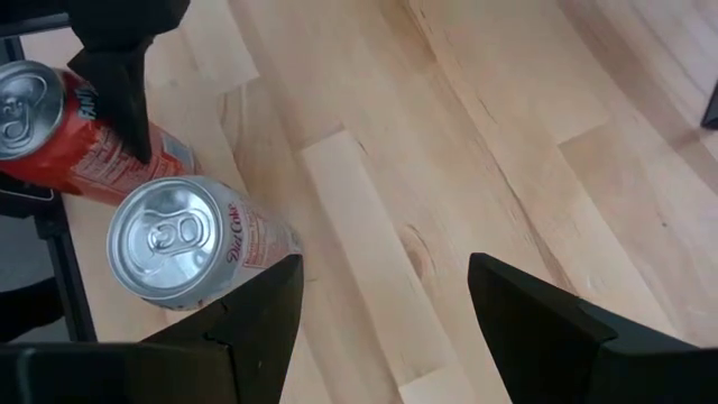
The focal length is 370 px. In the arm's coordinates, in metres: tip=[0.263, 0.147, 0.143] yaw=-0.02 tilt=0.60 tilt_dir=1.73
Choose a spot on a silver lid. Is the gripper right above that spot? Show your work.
Silver lid: pixel (30, 83)
Spot straight below the gripper: (399, 279)
Gap right in the image ≈ -0.181 m
Gap up in the image ≈ 0.092 m
Image right, in the arm's axes = (cos(yaw), sin(yaw)) = (cos(-0.02), sin(-0.02)) = (1.000, -0.020)
Image up, in the arm's axes = (-sin(yaw), cos(yaw)) = (0.020, 1.000)
Move = gap right × image right + gap up × image up = -0.181 × (1.000, -0.020) + 0.092 × (0.020, 1.000) = (-0.179, 0.096) m
Goal = tip + move = (0.263, 0.147) + (-0.179, 0.096) = (0.084, 0.243) m
Length of the move = √((-0.179)² + 0.096²) = 0.203 m
Lined up (within 0.02 m)? 0.203 ≥ 0.02, so no
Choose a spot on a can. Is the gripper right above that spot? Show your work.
Can: pixel (63, 153)
Spot straight below the gripper: (399, 279)
Gap right in the image ≈ -0.165 m
Gap up in the image ≈ 0.059 m
Image right, in the arm's axes = (cos(yaw), sin(yaw)) = (cos(-0.02), sin(-0.02)) = (1.000, -0.020)
Image up, in the arm's axes = (-sin(yaw), cos(yaw)) = (0.020, 1.000)
Move = gap right × image right + gap up × image up = -0.165 × (1.000, -0.020) + 0.059 × (0.020, 1.000) = (-0.164, 0.062) m
Goal = tip + move = (0.263, 0.147) + (-0.164, 0.062) = (0.099, 0.209) m
Length of the move = √((-0.164)² + 0.062²) = 0.175 m
Lined up (within 0.02 m)? 0.175 ≥ 0.02, so no
